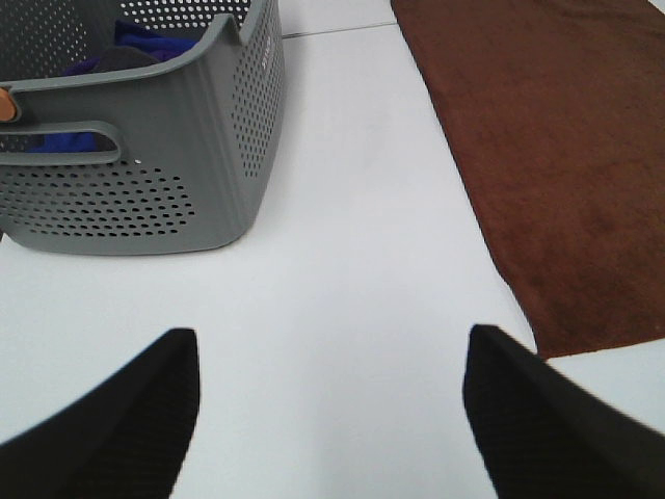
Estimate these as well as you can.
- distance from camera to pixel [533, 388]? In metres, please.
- 0.089 metres.
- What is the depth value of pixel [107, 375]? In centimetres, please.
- 39.2 centimetres.
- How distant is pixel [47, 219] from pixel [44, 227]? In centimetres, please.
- 1.4 centimetres.
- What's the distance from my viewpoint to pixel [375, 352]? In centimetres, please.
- 38.9 centimetres.
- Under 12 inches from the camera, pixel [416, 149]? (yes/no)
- No.
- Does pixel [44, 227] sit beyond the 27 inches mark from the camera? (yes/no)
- No.
